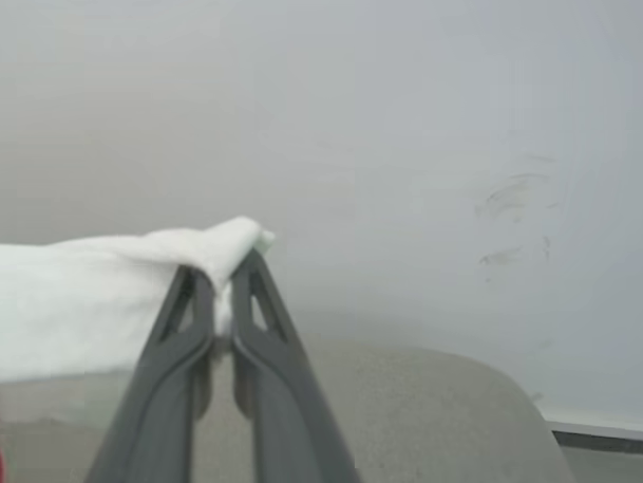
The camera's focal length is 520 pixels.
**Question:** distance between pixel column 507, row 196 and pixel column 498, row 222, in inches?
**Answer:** 1.5 in.

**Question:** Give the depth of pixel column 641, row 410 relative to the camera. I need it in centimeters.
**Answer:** 90.8 cm.

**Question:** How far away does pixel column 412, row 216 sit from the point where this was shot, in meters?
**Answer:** 0.684 m.

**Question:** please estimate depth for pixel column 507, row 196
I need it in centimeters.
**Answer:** 67.3 cm.

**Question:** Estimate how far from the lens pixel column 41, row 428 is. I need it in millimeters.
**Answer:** 401 mm.

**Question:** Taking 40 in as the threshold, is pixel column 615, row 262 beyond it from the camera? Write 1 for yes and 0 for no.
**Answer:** 0

